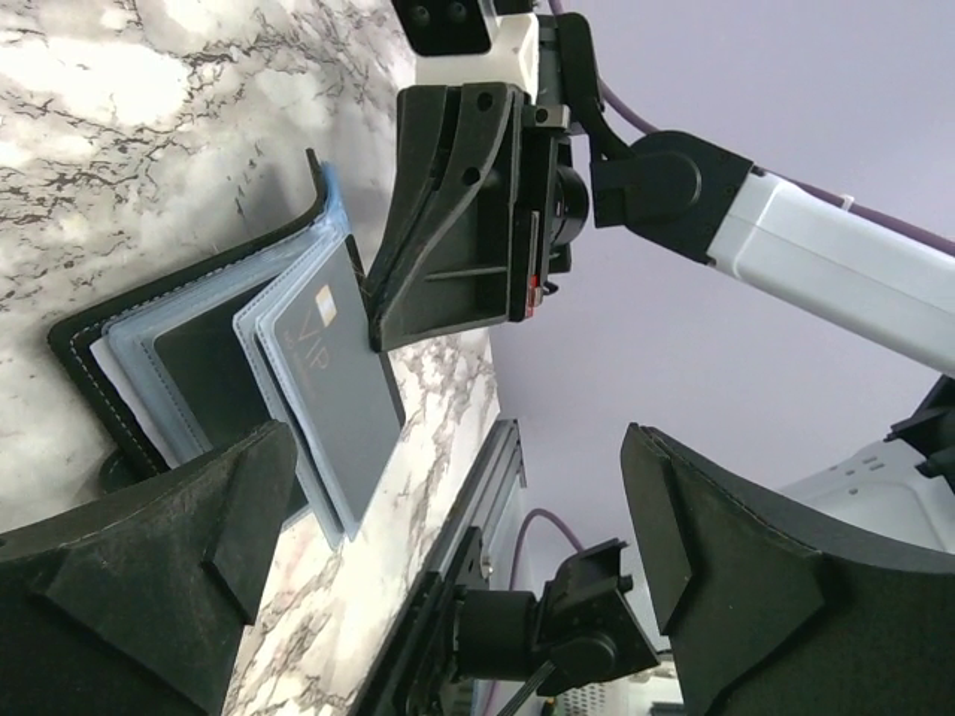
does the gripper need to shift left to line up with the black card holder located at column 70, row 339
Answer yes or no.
yes
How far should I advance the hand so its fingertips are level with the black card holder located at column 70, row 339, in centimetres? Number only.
2.2
